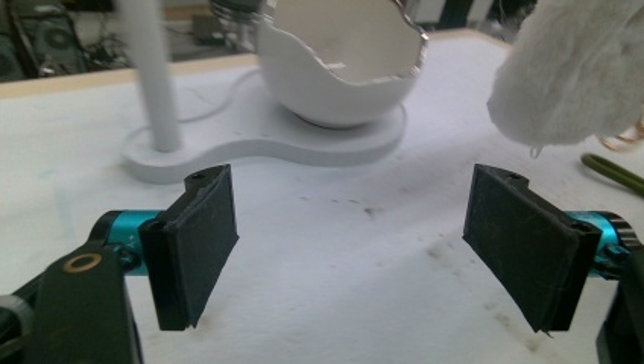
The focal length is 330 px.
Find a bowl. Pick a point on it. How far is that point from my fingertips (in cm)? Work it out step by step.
Where the fingertips would meet: at (350, 203), depth ≈ 11.4 cm
Bowl: at (340, 50), depth ≈ 30.7 cm
Ahead = object depth - fingertip depth = 30.7 - 11.4 = 19.3 cm
Right of the fingertips ≈ 0.8 cm
Down from the fingertips ≈ -13.0 cm
Straight-line distance = √(ahead² + right² + down²) = √(19.3² + 0.8² + (-13.0)²) = 23.3 cm
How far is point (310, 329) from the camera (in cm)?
16.7
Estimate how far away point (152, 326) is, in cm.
15.8
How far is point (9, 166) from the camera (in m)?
0.22
